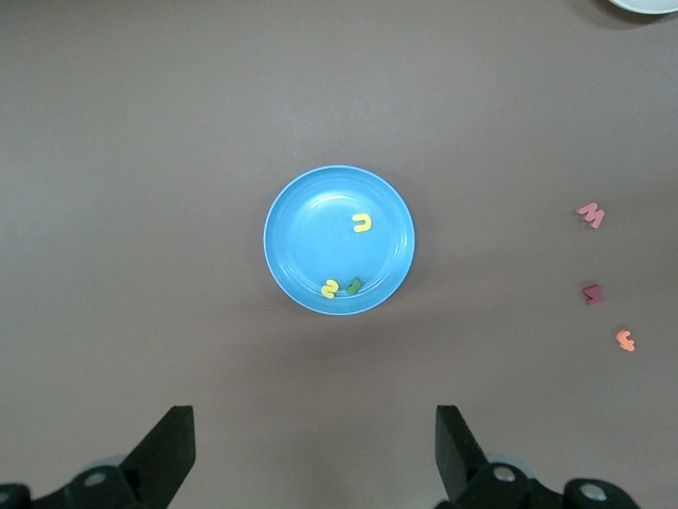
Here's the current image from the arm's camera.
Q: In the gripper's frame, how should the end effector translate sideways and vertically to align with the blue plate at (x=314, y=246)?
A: left: 2.9 centimeters, up: 4.5 centimeters
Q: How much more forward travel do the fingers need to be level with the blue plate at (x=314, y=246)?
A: 39.9 centimeters
